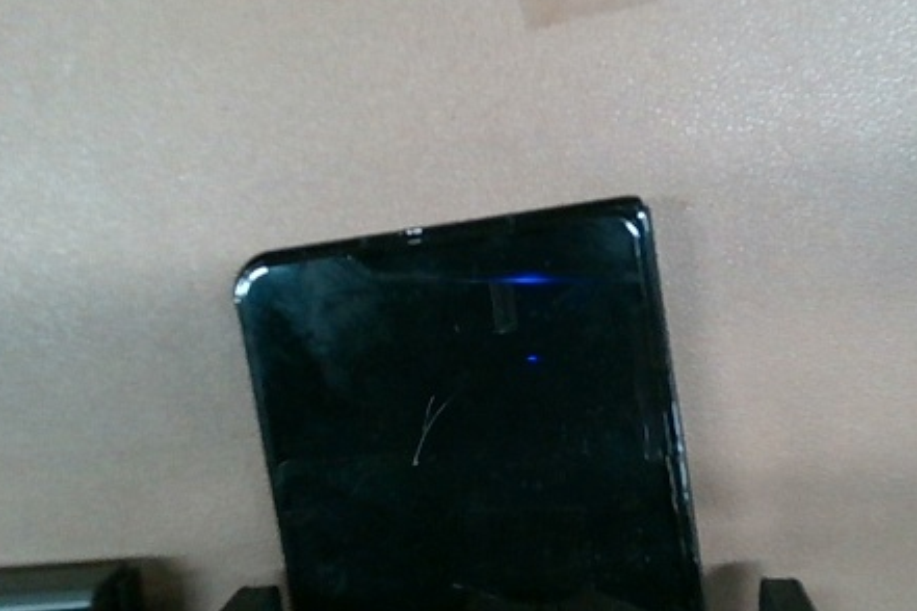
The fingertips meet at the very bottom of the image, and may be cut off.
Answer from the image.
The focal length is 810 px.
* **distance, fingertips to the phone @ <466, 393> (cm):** 5.5
